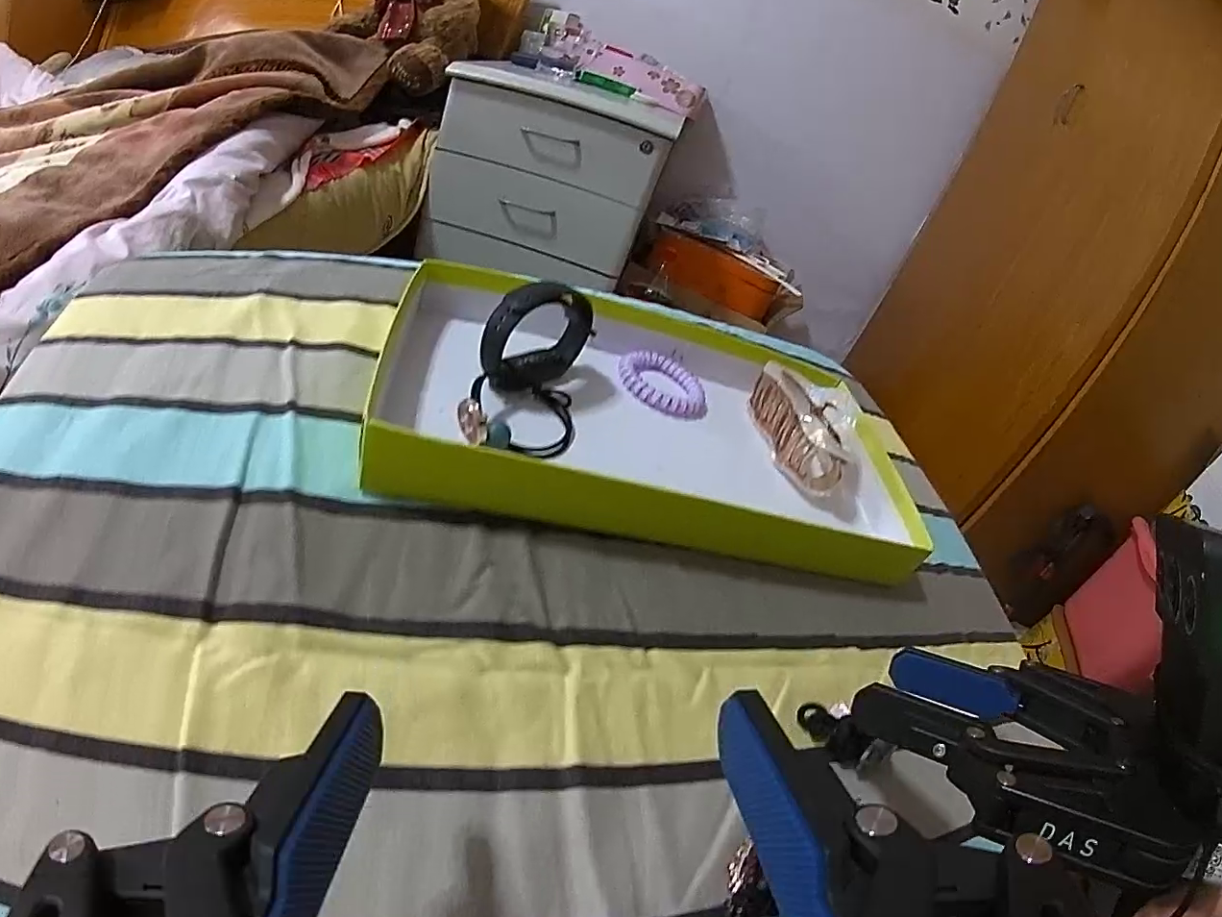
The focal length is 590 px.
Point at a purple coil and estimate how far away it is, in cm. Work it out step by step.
Pixel: (687, 402)
Opposite edges: (619, 361), (705, 404)
Size in pixels = √((705 - 619)² + (404 - 361)²) = 96 px
Physical size ≈ 5.4 cm
Depth = focal length · physical size / size in pixels = 590 · 5.4 / 96 = 33.2 cm
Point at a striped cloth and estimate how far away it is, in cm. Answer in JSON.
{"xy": [153, 575], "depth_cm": 17.0}
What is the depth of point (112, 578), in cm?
16.4
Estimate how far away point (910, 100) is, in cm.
86.3
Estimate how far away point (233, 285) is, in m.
0.29
